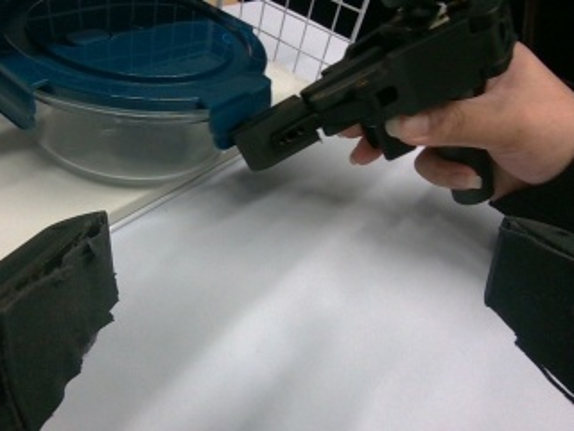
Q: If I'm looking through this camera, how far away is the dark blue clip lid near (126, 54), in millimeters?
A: Maybe 216 millimeters.
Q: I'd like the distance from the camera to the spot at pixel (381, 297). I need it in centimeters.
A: The spot at pixel (381, 297) sits about 23.3 centimeters away.
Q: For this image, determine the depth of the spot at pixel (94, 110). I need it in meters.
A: Depth: 0.177 meters.
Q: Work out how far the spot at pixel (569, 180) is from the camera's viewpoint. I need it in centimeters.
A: It's roughly 21.1 centimeters from the lens.
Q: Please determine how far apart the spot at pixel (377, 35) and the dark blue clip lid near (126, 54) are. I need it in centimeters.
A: 14.1 centimeters or so.
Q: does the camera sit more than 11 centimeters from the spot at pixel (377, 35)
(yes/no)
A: Yes.
